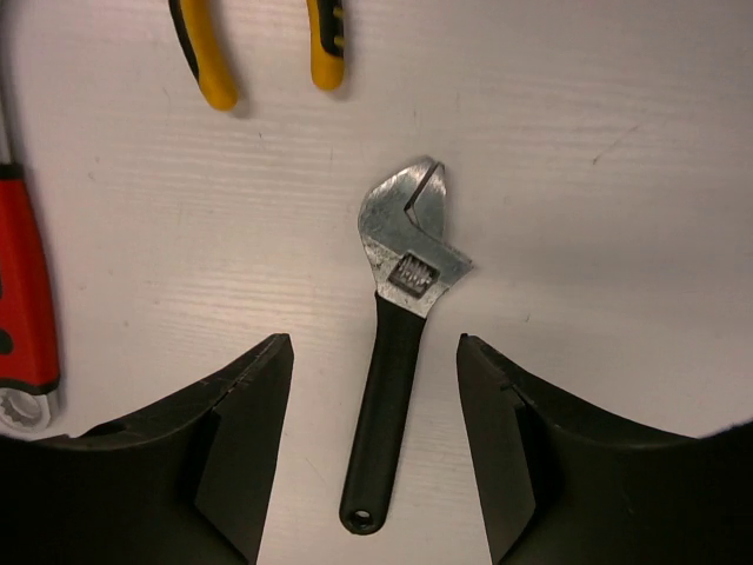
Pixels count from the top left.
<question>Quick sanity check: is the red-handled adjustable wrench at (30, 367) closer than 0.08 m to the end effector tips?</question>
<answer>No</answer>
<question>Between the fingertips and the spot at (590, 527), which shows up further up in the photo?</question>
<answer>The fingertips</answer>
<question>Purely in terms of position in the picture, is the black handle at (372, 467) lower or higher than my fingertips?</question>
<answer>Lower</answer>
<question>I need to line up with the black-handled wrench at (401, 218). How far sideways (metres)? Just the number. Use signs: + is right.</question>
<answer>+0.011</answer>
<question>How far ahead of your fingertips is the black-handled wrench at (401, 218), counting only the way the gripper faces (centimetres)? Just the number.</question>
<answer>5.4</answer>
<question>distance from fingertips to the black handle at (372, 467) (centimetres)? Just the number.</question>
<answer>10.0</answer>
